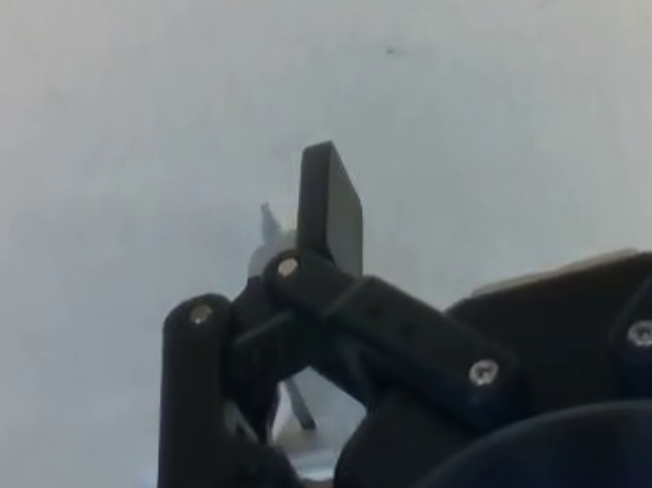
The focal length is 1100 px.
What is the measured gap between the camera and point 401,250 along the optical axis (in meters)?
0.554

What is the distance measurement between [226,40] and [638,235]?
0.220 metres

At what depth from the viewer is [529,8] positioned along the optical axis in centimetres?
46.9

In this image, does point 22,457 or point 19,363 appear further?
point 22,457

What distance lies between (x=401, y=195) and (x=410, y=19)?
0.093 m

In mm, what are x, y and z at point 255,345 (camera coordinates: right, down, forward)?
(-11, 16, 175)

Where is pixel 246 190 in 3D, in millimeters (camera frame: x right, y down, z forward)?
(-38, -26, 537)

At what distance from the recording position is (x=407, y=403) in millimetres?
146

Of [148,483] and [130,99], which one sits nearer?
[130,99]

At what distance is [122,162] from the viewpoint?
1.748 ft

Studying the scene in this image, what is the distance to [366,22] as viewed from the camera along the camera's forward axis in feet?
1.569

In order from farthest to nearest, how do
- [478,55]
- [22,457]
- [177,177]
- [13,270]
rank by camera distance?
[22,457]
[13,270]
[177,177]
[478,55]

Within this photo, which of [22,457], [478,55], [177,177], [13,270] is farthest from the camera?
[22,457]

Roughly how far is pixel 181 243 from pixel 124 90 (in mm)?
89

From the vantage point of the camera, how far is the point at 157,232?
0.557 m

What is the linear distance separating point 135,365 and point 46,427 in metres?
0.078

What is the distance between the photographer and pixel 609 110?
497mm

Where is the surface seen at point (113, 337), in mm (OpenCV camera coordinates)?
(-114, 51, 605)

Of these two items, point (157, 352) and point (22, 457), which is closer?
point (157, 352)

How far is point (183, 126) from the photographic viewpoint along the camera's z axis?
0.517 metres

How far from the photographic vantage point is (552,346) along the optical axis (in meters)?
0.144

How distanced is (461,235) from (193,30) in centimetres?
16.3

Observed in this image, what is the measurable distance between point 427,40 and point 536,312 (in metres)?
0.345
